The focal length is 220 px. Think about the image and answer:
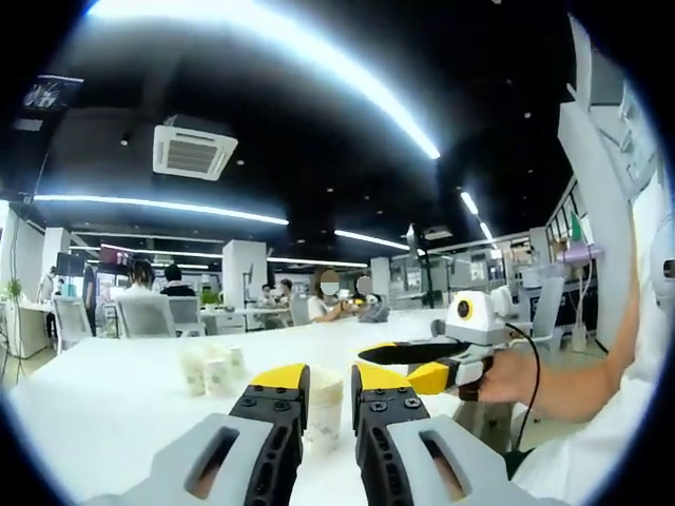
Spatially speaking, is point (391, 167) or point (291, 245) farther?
point (291, 245)

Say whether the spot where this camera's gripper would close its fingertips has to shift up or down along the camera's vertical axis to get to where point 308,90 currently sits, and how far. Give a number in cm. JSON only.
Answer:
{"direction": "up", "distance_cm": 164.7}

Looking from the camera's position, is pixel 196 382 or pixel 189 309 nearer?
pixel 196 382

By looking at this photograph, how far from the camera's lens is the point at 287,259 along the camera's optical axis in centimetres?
537.4

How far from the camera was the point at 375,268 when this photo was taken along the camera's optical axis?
17.375 feet

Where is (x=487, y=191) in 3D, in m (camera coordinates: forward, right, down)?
(3.391, 2.928, -1.379)

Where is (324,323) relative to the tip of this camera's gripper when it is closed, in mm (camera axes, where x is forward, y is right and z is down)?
(1444, -74, 379)

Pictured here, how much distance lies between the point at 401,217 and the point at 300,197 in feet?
7.45

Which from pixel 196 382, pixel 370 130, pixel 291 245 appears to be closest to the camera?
pixel 196 382

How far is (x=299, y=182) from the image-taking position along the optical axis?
3169 millimetres

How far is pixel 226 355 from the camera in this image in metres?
0.44

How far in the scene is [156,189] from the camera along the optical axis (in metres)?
2.56

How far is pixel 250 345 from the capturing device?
0.89 meters

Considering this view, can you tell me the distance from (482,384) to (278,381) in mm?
274

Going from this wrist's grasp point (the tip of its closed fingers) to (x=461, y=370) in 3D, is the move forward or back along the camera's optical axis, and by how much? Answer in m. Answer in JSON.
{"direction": "forward", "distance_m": 0.049}

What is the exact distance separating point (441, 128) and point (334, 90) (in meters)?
1.32

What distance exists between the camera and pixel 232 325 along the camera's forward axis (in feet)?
8.51

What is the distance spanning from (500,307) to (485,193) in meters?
4.49

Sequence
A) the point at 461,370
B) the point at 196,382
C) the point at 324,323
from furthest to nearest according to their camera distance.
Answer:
the point at 324,323
the point at 196,382
the point at 461,370

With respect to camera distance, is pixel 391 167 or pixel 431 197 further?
pixel 431 197

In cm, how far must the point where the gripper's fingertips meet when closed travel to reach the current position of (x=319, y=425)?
16.1

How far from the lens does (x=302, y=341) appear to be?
993mm

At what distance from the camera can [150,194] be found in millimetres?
2625

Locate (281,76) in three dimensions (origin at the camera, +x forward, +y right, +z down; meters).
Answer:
(1.395, -0.469, -1.626)

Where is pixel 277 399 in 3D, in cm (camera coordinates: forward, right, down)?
(7.6, -2.3, 5.5)

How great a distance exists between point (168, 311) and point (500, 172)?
14.843 feet

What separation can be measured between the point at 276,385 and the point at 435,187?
3981 millimetres
